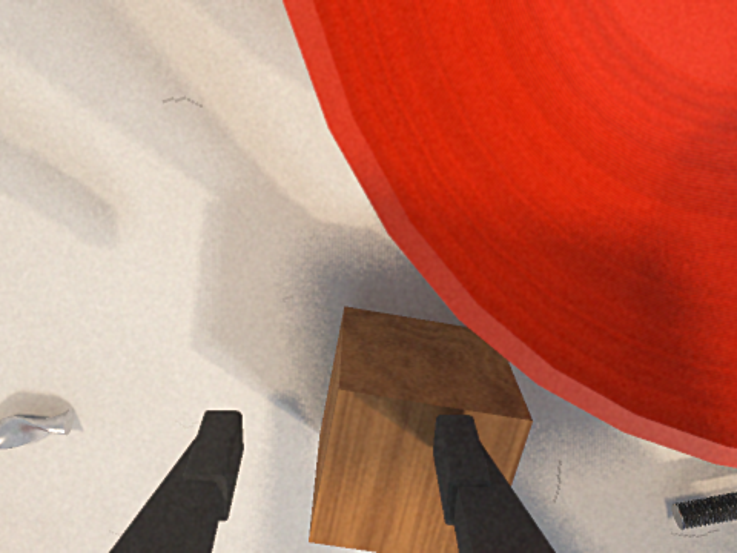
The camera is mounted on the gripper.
Of point (309, 381) and the block at (398, 429), the lower depth value goes to the block at (398, 429).
From where the picture was taken, point (637, 446) is about 15.1 centimeters away.
The camera is separated from point (419, 347) by 12.6 centimeters.
